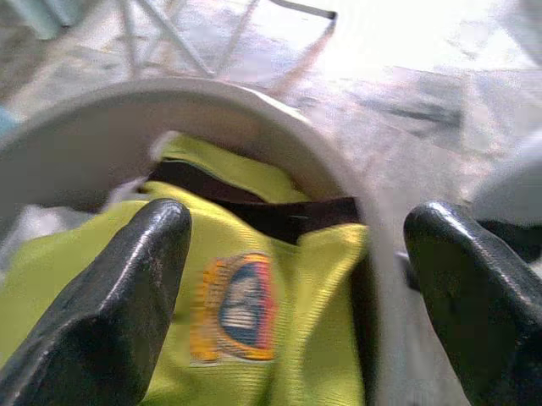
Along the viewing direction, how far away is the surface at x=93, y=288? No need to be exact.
About 6 cm from the camera.
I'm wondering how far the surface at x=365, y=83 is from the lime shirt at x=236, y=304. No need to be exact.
Around 91 cm, point to point.
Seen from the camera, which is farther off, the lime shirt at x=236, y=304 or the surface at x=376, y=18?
I think the surface at x=376, y=18.
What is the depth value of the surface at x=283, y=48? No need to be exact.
It's 103 cm away.
